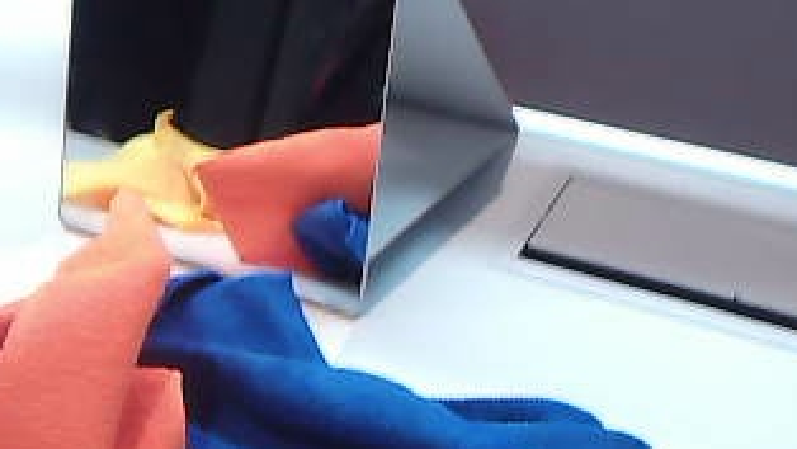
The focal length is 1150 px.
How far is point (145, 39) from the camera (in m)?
0.631
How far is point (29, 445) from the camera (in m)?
0.430
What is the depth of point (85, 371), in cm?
43.3
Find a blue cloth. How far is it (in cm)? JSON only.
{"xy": [328, 229], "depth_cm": 61.5}
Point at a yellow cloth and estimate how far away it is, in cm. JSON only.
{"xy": [153, 166], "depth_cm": 64.9}
